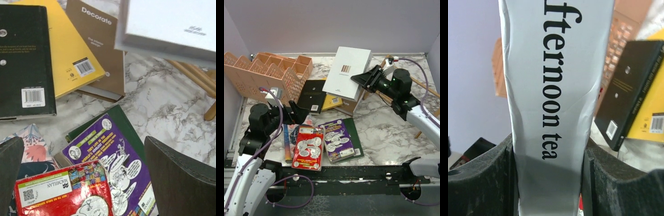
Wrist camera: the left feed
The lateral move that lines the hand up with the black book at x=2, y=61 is 13.9cm to the left.
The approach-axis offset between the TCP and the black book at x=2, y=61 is 19.9cm.
